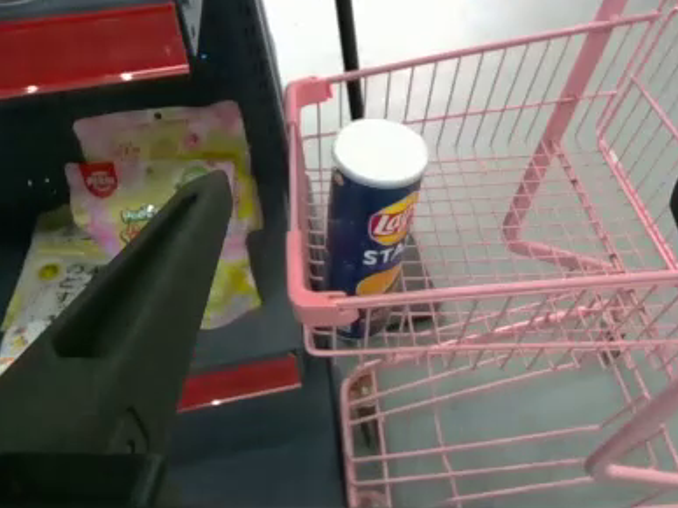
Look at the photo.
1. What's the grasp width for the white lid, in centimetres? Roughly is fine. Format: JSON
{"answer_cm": 6}
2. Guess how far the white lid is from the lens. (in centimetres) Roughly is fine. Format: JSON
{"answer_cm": 39}
